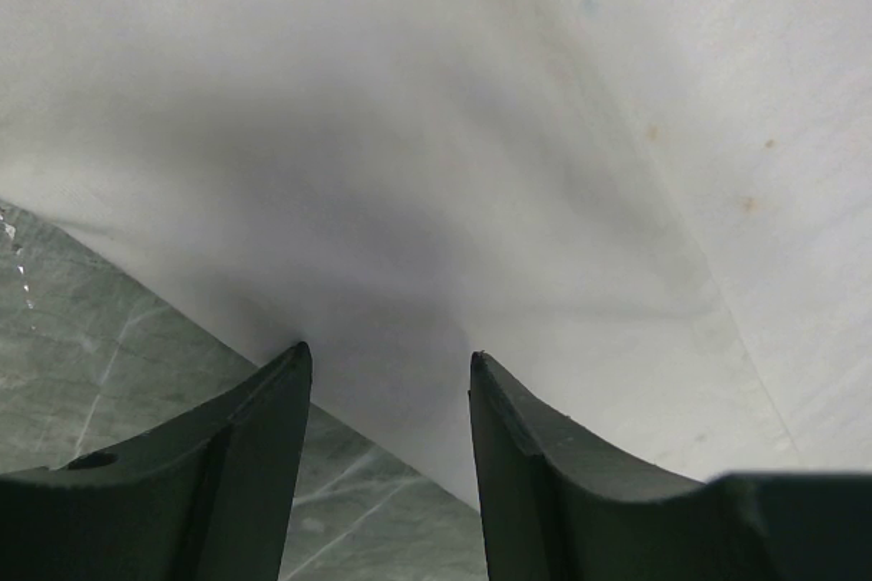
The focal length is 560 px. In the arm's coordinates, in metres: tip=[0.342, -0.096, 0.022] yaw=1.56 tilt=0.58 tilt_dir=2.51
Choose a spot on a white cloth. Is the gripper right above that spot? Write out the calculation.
White cloth: pixel (580, 164)
Where the gripper would land: (375, 342)
Error right in the picture ≈ 0.058 m
Error up in the picture ≈ 0.048 m
Picture right, in the arm's axes = (cos(yaw), sin(yaw)) = (cos(1.56), sin(1.56)) = (0.011, 1.000)
Picture up, in the arm's axes = (-sin(yaw), cos(yaw)) = (-1.000, 0.011)
Move = error right × picture right + error up × picture up = 0.058 × (0.011, 1.000) + 0.048 × (-1.000, 0.011) = (-0.047, 0.059) m
New position = tip + move = (0.342, -0.096) + (-0.047, 0.059) = (0.295, -0.037) m
Length of the move = √((-0.047)² + 0.059²) = 0.075 m
Lined up (within 0.02 m)? 0.075 ≥ 0.02, so no
